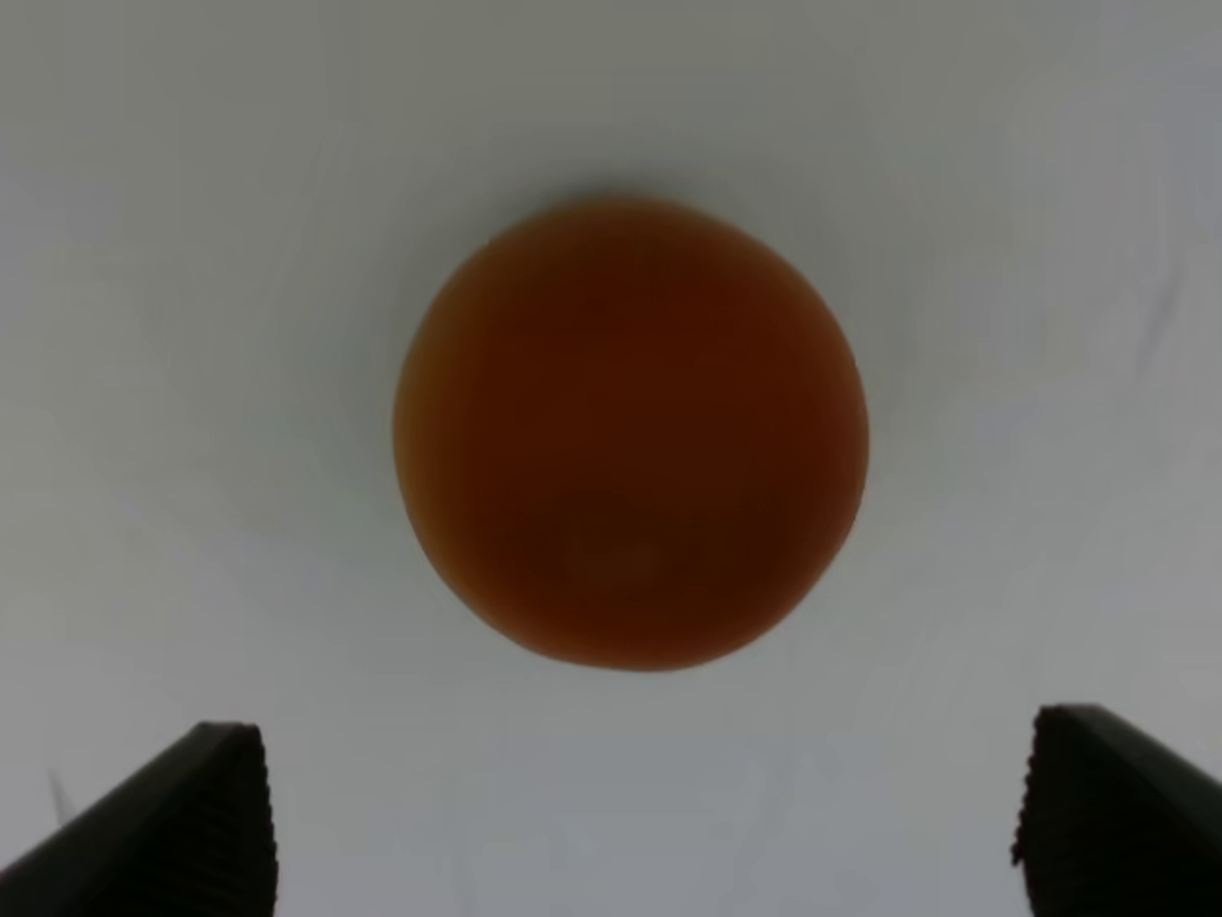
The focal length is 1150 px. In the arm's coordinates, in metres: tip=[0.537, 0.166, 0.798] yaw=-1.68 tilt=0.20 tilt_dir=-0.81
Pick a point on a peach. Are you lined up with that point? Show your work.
Peach: pixel (631, 432)
Where the gripper would land: (618, 643)
Gap right in the picture ≈ 0.002 m
Gap up in the picture ≈ 0.029 m
Picture right, in the arm's axes = (cos(yaw), sin(yaw)) = (cos(-1.68), sin(-1.68)) = (-0.109, -0.994)
Picture up, in the arm's axes = (-sin(yaw), cos(yaw)) = (0.994, -0.109)
Move = gap right · picture right + gap up · picture up = 0.002 · (-0.109, -0.994) + 0.029 · (0.994, -0.109) = (0.029, -0.005) m
New position = tip + move = (0.537, 0.166) + (0.029, -0.005) = (0.566, 0.161) m
Length of the move = √(0.029² + (-0.005)²) = 0.029 m
Lined up (within 0.02 m)? 0.029 ≥ 0.02, so no
